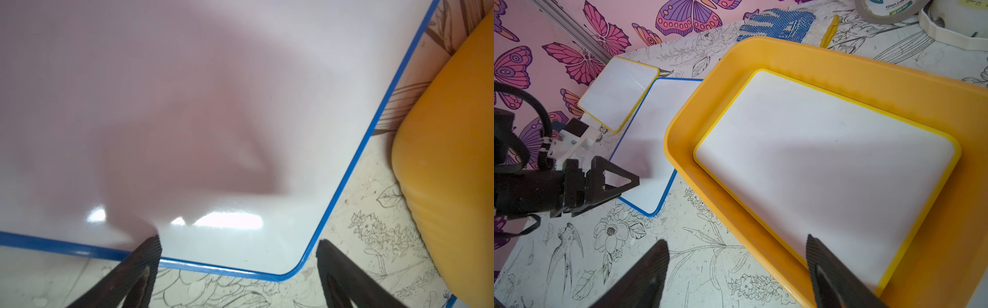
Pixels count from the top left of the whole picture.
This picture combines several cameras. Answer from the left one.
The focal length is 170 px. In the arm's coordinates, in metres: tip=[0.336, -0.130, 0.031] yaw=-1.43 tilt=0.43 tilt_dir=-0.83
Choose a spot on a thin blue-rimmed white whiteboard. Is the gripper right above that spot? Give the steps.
Thin blue-rimmed white whiteboard: pixel (213, 106)
Spot straight below the gripper: (228, 225)
Offset right in the image ≈ -0.007 m
Offset up in the image ≈ 0.072 m
Image right, in the arm's axes = (cos(yaw), sin(yaw)) = (cos(-1.43), sin(-1.43)) = (0.140, -0.990)
Image up, in the arm's axes = (-sin(yaw), cos(yaw)) = (0.990, 0.140)
Move = offset right · image right + offset up · image up = -0.007 · (0.140, -0.990) + 0.072 · (0.990, 0.140) = (0.070, 0.017) m
Goal = tip + move = (0.336, -0.130) + (0.070, 0.017) = (0.406, -0.113) m
Length of the move = √(0.070² + 0.017²) = 0.072 m
Lined up (within 0.02 m)? 0.072 ≥ 0.02, so no
